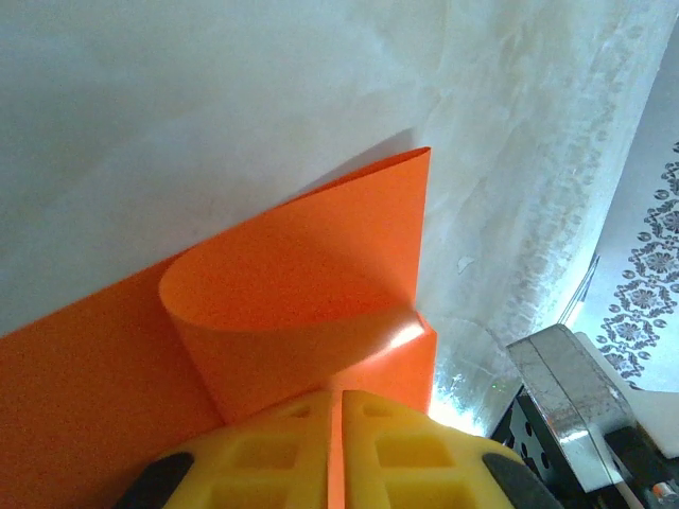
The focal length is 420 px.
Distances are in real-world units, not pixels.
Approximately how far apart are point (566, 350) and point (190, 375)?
13.0 cm

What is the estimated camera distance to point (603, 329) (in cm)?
63.0

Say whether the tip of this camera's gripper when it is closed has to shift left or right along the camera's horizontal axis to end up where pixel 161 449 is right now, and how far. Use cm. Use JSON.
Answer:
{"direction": "left", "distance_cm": 2.8}

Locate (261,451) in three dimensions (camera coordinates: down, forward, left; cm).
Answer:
(3.3, 7.2, 1.2)

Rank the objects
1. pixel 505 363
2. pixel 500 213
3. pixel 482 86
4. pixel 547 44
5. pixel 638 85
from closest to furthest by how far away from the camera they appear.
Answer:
1. pixel 482 86
2. pixel 547 44
3. pixel 500 213
4. pixel 505 363
5. pixel 638 85

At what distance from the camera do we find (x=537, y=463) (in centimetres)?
18.2

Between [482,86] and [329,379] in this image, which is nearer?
[329,379]

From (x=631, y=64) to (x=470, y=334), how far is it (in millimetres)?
244

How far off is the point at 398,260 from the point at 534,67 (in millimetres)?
90

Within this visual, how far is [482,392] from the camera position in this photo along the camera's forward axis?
10.01 inches

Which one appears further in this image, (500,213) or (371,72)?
(500,213)

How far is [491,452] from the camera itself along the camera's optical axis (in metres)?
0.064

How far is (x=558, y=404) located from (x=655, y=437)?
24 millimetres

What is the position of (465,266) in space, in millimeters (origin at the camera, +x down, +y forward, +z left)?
(3, 150, -48)

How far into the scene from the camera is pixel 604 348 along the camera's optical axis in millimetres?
641

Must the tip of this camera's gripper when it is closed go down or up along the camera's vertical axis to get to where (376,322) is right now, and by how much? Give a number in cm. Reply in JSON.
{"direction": "up", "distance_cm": 1.9}

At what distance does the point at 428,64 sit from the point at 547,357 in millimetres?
109

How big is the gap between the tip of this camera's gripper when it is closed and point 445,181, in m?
0.065

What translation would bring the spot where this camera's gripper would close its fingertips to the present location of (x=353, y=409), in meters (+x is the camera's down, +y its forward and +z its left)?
(-0.005, -0.015, -0.003)

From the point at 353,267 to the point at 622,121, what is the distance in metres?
0.365

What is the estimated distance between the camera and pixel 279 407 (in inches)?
3.17

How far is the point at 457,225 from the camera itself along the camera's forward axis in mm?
131

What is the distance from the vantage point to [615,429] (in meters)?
0.120

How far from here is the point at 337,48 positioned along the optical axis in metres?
0.066

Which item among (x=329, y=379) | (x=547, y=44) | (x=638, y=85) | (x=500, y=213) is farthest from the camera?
(x=638, y=85)

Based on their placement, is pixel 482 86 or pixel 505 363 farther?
pixel 505 363

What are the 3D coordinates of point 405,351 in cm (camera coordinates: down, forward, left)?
(2.5, 11.1, -1.9)
